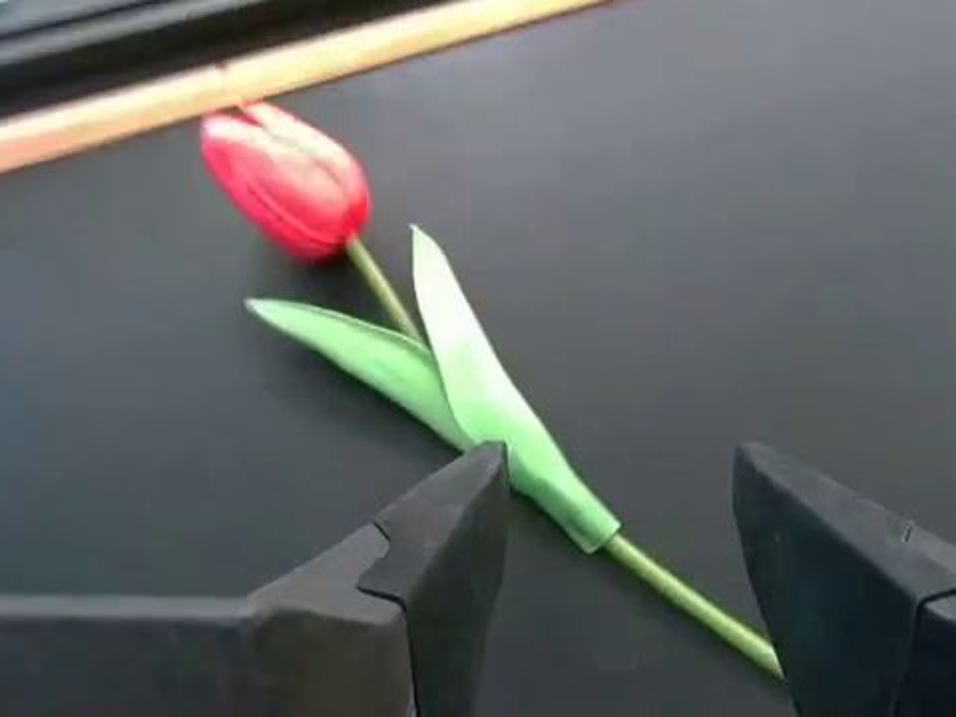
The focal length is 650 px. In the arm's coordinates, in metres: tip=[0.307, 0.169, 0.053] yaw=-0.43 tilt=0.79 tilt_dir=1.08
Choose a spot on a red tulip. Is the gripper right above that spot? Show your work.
Red tulip: pixel (287, 178)
Going straight down, the gripper lands at: (598, 536)
Gap right in the image ≈ -0.082 m
Gap up in the image ≈ 0.085 m
Image right, in the arm's axes = (cos(yaw), sin(yaw)) = (cos(-0.43), sin(-0.43)) = (0.909, -0.417)
Image up, in the arm's axes = (-sin(yaw), cos(yaw)) = (0.417, 0.909)
Move = gap right * image right + gap up * image up = -0.082 * (0.909, -0.417) + 0.085 * (0.417, 0.909) = (-0.039, 0.111) m
Target = tip + move = (0.307, 0.169) + (-0.039, 0.111) = (0.268, 0.280) m
Length of the move = sqrt((-0.039)^2 + 0.111^2) = 0.118 m
Lined up (within 0.02 m)? 0.118 >= 0.02, so no
